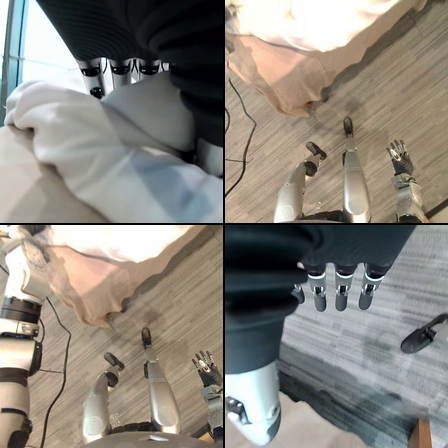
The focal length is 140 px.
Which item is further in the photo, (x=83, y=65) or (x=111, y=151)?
(x=83, y=65)

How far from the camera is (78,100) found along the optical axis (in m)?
0.100

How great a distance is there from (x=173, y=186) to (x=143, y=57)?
0.077m

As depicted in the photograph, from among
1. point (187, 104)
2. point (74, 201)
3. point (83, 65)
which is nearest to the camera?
point (187, 104)

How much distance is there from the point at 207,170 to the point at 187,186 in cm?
2.2

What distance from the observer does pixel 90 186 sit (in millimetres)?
81

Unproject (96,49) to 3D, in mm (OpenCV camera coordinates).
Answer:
(-8, -36, 86)

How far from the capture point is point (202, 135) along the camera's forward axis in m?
0.074

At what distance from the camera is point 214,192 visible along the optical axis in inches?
2.60

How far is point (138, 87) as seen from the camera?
0.090m

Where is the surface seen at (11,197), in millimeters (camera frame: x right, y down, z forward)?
(-66, 57, 101)

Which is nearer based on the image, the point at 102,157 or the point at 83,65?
the point at 102,157

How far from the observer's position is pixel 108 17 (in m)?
0.063

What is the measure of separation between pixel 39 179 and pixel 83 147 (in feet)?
0.141

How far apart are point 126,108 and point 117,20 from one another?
0.153 ft

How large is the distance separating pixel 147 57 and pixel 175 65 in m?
0.029

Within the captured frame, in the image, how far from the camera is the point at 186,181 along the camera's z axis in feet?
0.234

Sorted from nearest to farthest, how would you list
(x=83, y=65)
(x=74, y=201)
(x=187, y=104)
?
(x=187, y=104), (x=74, y=201), (x=83, y=65)

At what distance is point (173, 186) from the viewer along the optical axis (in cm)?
7.0

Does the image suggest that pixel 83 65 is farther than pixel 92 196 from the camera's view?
Yes

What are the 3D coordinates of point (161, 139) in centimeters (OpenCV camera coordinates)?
(3.1, 1.7, 8.2)

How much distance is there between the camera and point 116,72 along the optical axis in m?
0.142
